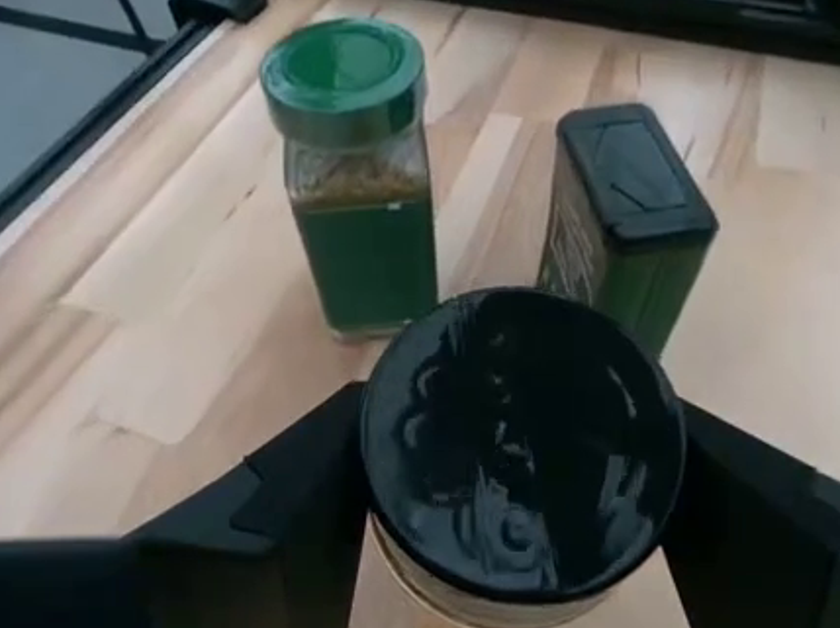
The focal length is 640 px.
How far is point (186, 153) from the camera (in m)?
0.316
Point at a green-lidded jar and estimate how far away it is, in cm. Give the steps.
Location: (345, 67)
Endpoints: (288, 194), (427, 160)
Size in pixels = √((427 - 288)² + (194 - 160)²) = 143 px
Actual size ≈ 4.2 cm
Distance = focal length · actual size / size in pixels = 640 · 4.2 / 143 = 18.8 cm
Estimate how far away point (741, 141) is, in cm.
31.3
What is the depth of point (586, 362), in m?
0.091
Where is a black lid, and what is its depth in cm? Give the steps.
Location: (523, 419)
Endpoints: (363, 446), (684, 446)
Size in pixels = 684 - 363 = 321 px
Actual size ≈ 4.4 cm
Distance = focal length · actual size / size in pixels = 640 · 4.4 / 321 = 8.8 cm
